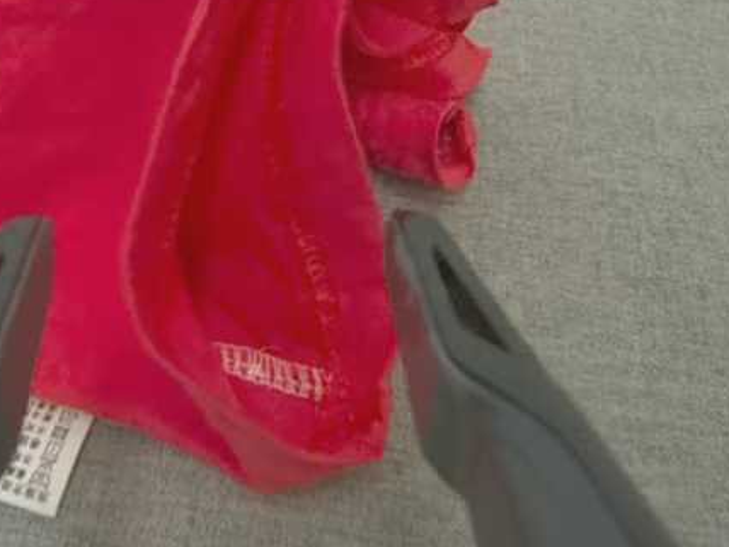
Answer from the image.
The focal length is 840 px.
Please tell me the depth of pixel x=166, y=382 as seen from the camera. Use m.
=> ~0.151 m.
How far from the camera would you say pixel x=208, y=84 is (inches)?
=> ~5.2 in.
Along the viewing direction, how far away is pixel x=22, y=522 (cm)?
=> ~14.4 cm.
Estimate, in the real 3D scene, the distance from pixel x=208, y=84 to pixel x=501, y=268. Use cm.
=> ~8.4 cm.
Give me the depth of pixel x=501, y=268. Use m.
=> ~0.188 m.
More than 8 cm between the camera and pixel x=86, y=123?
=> Yep.
